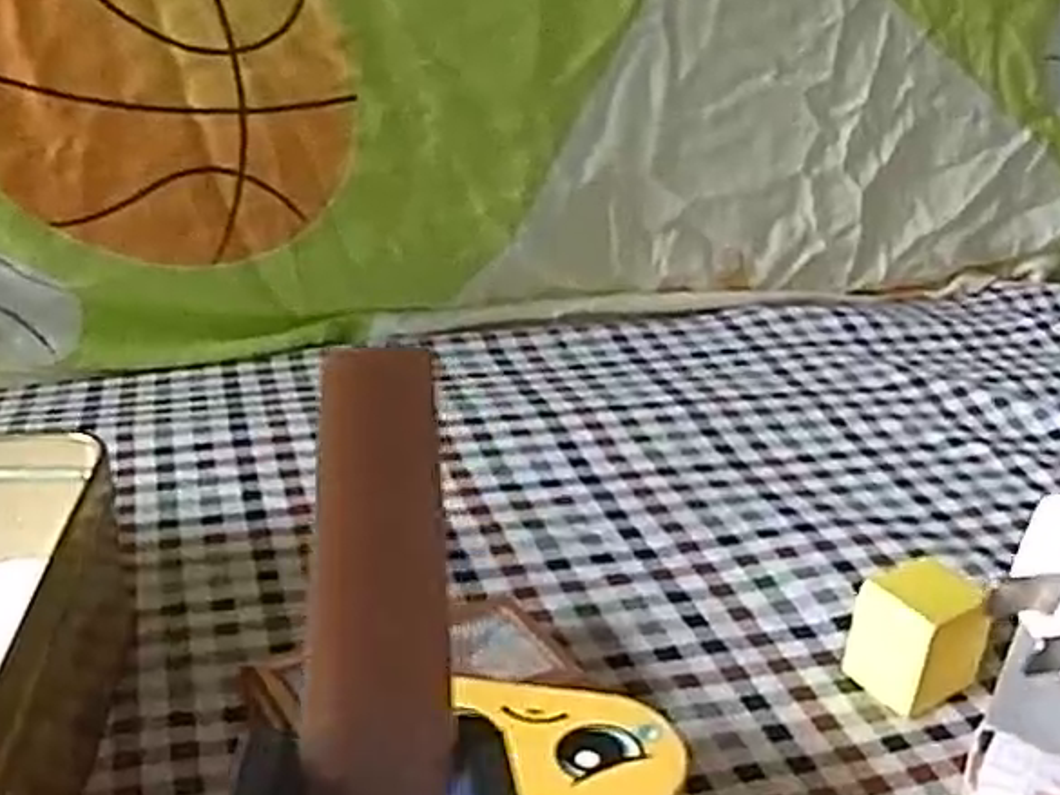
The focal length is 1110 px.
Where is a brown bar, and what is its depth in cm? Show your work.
Position in the image: (377, 698)
Edges: (305, 679), (448, 679)
Size in pixels = 448 − 305 = 143 px
True size ≈ 1.6 cm
Distance from the camera = focal length × true size / size in pixels = 1110 × 1.6 / 143 = 12.4 cm
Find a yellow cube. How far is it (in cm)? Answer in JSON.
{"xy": [921, 616], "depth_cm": 24.0}
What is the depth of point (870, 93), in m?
0.459
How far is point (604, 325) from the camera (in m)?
0.486
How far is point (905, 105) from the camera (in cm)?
46.6
